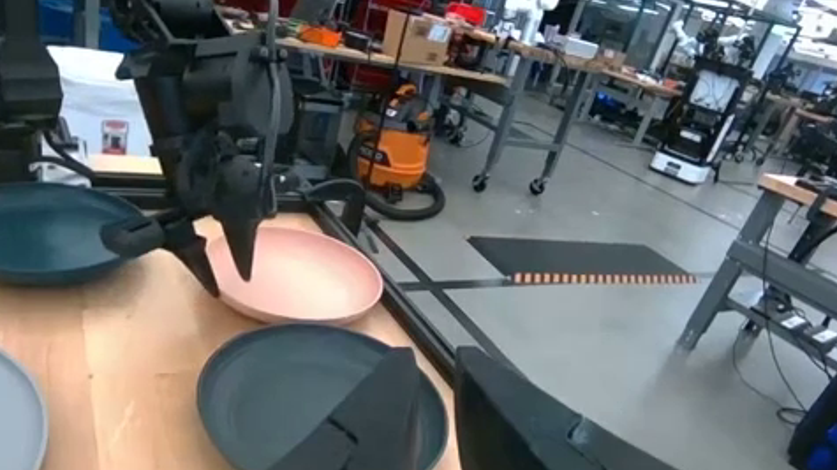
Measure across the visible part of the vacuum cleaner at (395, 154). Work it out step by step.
Actual span ~ 48.6 cm
Edges: (347, 161), (429, 150)
Span in pixels = sqrt((429 - 347)**2 + (161 - 150)**2) = 83 px
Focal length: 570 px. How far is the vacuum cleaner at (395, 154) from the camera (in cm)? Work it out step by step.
Distance = focal length * actual span / span in pixels = 570 * 48.6 / 83 = 333.8 cm
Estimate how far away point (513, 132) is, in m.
4.15
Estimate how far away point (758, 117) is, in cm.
520.0
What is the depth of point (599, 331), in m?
2.48
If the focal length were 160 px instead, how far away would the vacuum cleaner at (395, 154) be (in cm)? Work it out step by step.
Distance = focal length * actual span / span in pixels = 160 * 48.6 / 83 = 93.7 cm
